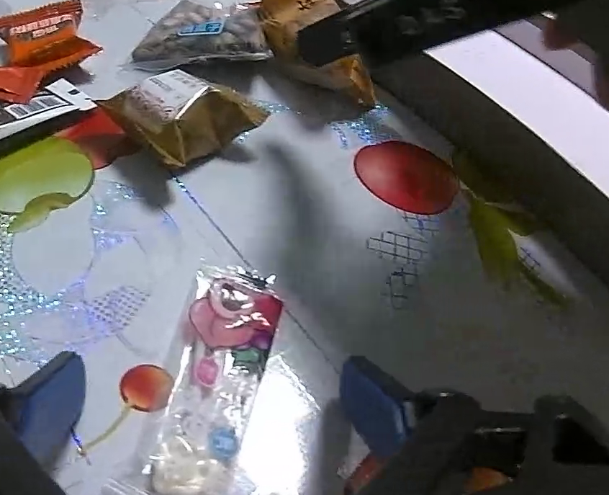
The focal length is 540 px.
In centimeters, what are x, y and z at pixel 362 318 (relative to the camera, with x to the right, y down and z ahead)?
(2.2, 2.7, 19.9)

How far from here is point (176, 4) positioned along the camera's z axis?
1.047 ft

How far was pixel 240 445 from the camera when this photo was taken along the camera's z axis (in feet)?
0.505

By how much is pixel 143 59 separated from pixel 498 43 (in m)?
0.294

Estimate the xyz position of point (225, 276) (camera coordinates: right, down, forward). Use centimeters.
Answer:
(-2.9, 1.1, 19.9)

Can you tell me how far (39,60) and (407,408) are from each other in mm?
252

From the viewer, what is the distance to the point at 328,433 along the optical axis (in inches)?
6.55

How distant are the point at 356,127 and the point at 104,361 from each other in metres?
0.181

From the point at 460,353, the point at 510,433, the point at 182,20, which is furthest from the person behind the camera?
the point at 182,20

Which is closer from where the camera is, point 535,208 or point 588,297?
point 588,297

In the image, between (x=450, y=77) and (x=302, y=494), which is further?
(x=450, y=77)

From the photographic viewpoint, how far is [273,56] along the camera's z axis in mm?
293

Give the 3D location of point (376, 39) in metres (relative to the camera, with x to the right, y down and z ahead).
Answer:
(0.026, -0.068, 0.168)

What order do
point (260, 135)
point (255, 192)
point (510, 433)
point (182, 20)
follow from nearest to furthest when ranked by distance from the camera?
1. point (510, 433)
2. point (255, 192)
3. point (260, 135)
4. point (182, 20)

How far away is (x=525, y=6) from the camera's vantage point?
5.39 inches

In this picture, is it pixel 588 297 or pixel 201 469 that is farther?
pixel 588 297

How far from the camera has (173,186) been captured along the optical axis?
0.224 m

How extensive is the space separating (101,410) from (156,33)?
0.716 feet

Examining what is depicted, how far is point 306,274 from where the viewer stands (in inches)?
8.20

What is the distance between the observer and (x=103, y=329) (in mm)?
172

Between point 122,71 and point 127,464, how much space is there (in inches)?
8.61

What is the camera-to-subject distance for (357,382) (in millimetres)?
141

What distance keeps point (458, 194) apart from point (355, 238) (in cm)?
6.9
